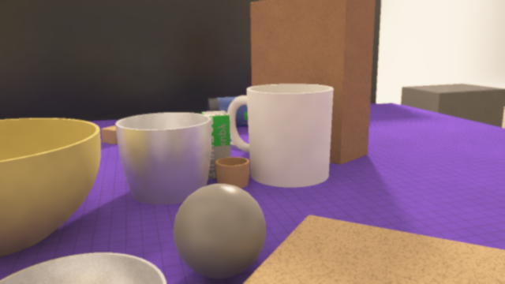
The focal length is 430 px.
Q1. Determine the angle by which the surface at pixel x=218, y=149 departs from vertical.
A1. About 0 degrees.

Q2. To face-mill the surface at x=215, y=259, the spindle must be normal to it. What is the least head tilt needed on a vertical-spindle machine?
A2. About 79 degrees.

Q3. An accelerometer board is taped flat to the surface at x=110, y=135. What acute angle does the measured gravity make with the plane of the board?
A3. About 1 degree.

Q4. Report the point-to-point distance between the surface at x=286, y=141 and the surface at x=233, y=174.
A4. About 6 cm.

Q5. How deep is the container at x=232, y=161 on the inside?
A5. About 2 cm.

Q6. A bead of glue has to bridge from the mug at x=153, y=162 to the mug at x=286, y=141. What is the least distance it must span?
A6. About 4 cm.

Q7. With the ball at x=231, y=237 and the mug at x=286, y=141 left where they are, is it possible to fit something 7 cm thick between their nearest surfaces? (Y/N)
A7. Y.

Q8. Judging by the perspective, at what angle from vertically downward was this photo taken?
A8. About 76 degrees.

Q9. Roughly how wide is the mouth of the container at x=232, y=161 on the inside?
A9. About 3 cm.

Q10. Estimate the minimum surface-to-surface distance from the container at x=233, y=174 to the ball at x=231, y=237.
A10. About 12 cm.

